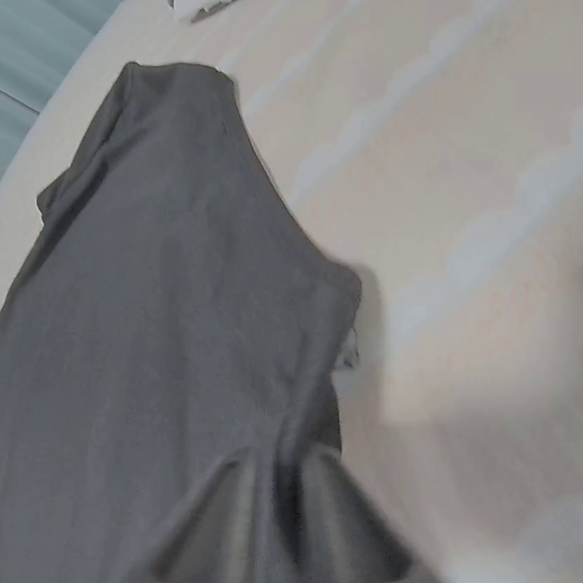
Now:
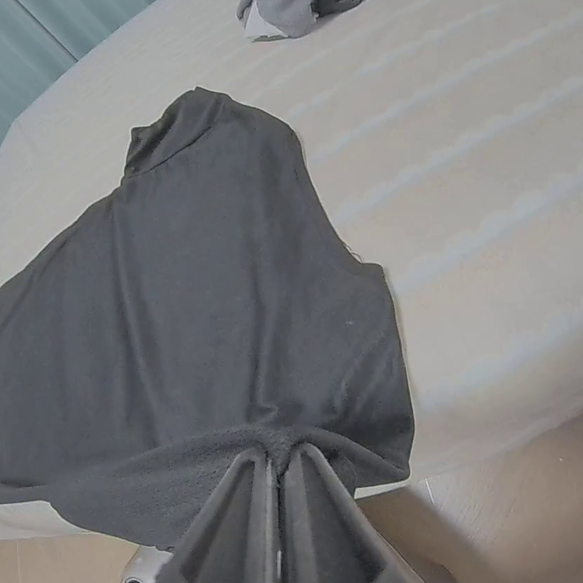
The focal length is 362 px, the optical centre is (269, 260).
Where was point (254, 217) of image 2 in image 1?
[212, 330]
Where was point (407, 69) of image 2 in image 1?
out of view
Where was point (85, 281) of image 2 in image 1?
[26, 426]
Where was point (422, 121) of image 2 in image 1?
[515, 50]
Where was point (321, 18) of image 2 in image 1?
out of view
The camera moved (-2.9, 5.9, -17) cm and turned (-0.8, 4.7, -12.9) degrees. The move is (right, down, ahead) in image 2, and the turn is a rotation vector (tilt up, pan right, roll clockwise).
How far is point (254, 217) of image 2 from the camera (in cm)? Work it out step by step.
Same point in image 1: (212, 330)
Lens distortion: small
Without the rotation = (212, 330) rotated by (0.8, -4.7, 12.9) degrees = (168, 308)
Disparity in y = 308 − 217 = 91 px
Pixels from centre = 308 − 260 = 48 px
Depth = (focal length × move down − pixels from centre × move ahead) / disparity = (362 × 5.9 − 48 × (-17)) / 91 = (2135.8 − (-816)) / 91 = 2951.8 / 91 = 32.4 cm
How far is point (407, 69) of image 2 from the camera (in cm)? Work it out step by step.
Same point in image 1: out of view, so can't triangulate
Depth by eye ≈ 32.8 cm
